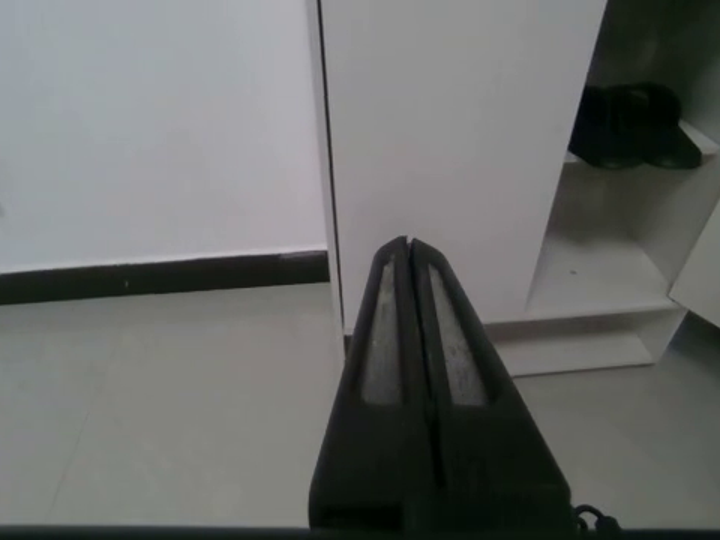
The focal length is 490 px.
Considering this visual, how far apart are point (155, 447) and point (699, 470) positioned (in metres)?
0.789

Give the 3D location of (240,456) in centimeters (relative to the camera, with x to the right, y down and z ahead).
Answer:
(-17.4, 27.2, 71.9)

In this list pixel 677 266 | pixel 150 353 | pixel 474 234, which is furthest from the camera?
pixel 150 353

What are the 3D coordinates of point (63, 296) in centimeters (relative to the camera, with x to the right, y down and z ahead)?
(-55.9, 4.9, 93.8)

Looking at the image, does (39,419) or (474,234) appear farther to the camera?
(39,419)

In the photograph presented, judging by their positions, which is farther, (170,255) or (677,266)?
(170,255)

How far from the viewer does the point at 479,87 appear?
0.472m

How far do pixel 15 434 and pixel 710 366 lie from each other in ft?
3.652

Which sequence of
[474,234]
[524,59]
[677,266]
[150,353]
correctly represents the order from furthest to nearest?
[150,353]
[677,266]
[474,234]
[524,59]

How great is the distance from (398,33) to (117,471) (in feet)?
2.249

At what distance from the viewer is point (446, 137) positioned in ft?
1.642

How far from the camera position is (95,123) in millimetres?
757

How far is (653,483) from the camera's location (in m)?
0.672

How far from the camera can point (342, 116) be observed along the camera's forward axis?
47.3 centimetres

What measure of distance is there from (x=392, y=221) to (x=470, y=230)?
96 millimetres

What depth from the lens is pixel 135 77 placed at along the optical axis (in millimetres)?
721

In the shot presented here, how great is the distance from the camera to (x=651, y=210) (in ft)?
2.539

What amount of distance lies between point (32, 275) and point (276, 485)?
1.985ft

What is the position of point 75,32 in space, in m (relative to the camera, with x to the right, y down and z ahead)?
(-0.387, -0.324, 0.680)

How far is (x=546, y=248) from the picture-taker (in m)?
0.812

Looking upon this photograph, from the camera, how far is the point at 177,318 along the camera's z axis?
91.1 centimetres

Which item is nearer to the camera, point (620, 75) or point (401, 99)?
point (401, 99)

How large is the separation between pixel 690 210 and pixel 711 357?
0.967 feet
